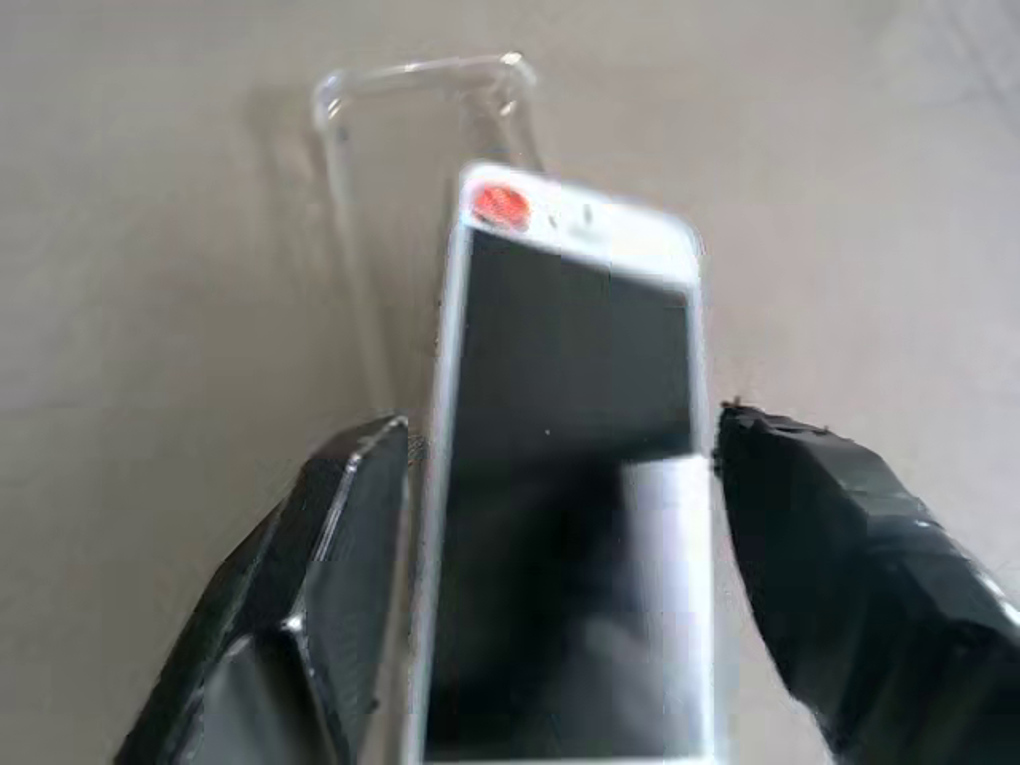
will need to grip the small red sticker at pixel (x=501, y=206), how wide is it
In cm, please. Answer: about 1.1 cm
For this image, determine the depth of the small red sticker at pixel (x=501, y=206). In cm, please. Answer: about 12.5 cm
